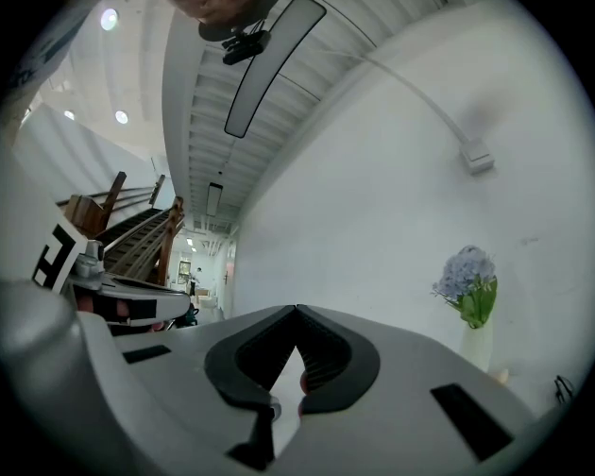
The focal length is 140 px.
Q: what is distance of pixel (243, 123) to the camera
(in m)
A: I'd say 0.928 meters.
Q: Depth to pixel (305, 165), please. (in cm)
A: It's roughly 102.1 centimeters from the lens.
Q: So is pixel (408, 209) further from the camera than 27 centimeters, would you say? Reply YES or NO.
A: YES
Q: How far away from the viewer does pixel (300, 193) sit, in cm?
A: It's roughly 100.7 centimeters from the lens.
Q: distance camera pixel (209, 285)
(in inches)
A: Pixel (209, 285) sits about 150.3 inches away.
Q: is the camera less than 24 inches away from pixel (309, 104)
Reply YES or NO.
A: NO
